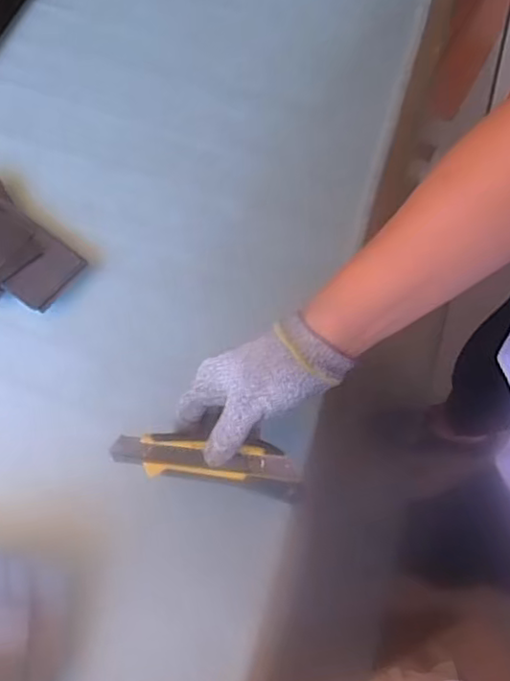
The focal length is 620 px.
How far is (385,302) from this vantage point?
44.0 cm

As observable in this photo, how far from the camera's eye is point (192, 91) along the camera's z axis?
30.02 inches

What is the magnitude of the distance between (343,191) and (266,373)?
344 mm

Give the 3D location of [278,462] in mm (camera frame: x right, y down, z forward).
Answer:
(15, 95, 488)

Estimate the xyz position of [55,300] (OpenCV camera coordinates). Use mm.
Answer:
(-200, -39, 592)

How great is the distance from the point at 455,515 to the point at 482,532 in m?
0.049

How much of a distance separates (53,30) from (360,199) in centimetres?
43.4

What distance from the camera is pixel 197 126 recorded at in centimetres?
74.2

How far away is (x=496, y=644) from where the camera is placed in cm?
100.2

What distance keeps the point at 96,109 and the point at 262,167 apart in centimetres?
20.9

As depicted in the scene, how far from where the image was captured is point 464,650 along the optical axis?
0.996m

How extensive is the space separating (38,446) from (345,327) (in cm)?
29.3

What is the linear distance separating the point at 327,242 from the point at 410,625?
683 millimetres

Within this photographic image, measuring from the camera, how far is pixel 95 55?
75.7cm

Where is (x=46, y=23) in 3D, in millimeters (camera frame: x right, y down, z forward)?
(-264, -396, 755)

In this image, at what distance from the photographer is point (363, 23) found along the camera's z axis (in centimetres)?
84.1

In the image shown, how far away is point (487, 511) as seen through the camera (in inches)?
45.67

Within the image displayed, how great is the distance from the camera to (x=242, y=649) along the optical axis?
19.90 inches
